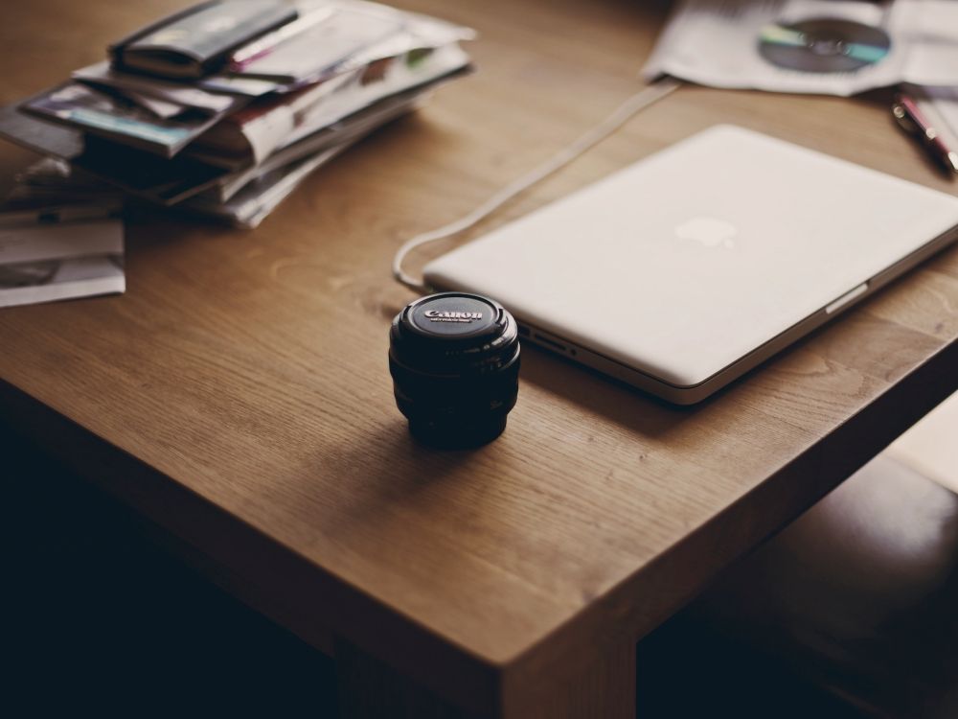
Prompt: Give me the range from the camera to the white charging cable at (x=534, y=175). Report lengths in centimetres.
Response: 119.4 cm

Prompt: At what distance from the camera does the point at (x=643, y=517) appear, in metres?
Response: 0.865 m

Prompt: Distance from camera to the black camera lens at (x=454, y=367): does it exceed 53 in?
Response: no

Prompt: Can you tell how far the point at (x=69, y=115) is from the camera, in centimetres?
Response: 116.4 cm

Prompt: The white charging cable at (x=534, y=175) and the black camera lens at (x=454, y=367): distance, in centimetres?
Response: 35.5 cm

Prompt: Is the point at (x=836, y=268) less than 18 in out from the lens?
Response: no

